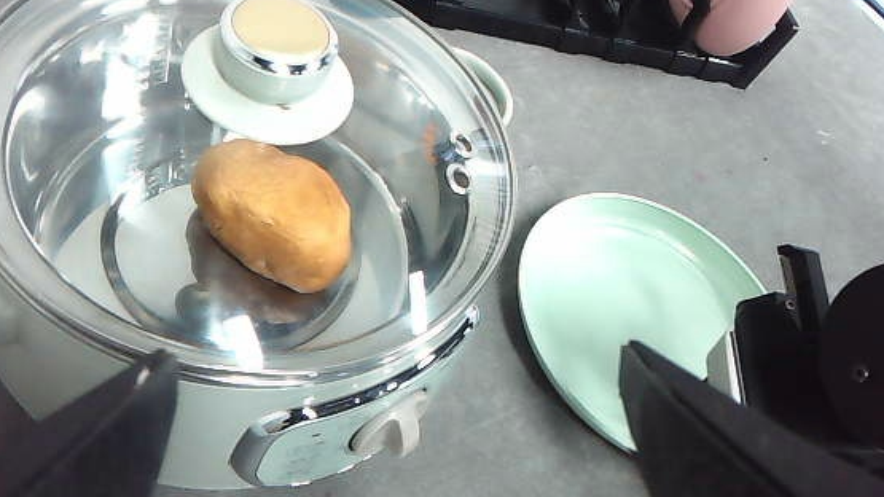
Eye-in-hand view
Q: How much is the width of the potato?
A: Roughly 0.08 m.
